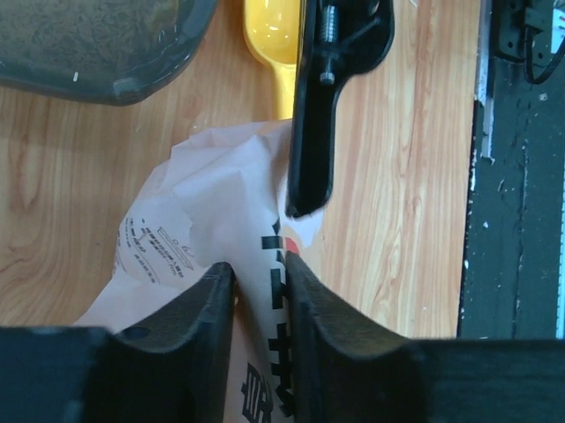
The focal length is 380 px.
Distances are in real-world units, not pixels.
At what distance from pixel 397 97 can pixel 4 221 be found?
0.319 m

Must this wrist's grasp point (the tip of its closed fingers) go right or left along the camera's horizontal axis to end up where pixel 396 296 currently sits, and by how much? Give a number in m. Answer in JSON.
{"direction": "right", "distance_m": 0.107}

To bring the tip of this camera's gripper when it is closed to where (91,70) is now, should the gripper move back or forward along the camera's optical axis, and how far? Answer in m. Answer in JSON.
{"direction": "forward", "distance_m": 0.038}

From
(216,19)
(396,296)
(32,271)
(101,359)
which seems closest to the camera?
(101,359)

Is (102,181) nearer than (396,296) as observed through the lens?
Yes

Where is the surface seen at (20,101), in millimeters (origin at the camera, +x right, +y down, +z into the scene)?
(-171, -72, 239)

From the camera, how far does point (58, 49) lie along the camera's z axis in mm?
177

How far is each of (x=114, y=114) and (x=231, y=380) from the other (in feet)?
0.702

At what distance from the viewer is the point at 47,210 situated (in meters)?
0.241

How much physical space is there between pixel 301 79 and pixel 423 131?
27.9 centimetres

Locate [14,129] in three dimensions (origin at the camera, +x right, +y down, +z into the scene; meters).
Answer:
(-0.173, -0.053, 0.236)

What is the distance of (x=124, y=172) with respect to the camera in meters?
0.259

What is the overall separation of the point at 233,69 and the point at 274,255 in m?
0.225

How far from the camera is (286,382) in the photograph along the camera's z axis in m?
0.103

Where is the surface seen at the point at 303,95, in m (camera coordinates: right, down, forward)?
(0.005, -0.032, 0.104)

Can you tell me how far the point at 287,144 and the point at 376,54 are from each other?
34 millimetres

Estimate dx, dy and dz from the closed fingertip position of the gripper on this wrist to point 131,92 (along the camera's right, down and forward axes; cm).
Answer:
(-7.1, -8.2, 5.1)

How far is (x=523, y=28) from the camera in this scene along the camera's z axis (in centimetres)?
39.2

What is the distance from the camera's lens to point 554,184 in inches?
15.77

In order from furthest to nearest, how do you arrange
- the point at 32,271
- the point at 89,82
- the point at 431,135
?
the point at 431,135, the point at 32,271, the point at 89,82

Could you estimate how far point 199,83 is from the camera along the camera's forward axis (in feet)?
0.924

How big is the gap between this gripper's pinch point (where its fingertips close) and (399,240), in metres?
0.218

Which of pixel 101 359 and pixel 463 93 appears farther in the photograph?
pixel 463 93

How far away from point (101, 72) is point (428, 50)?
294 mm

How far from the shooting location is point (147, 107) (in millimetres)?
267

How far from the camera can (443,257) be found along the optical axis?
352mm

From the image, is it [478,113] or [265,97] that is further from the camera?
[478,113]
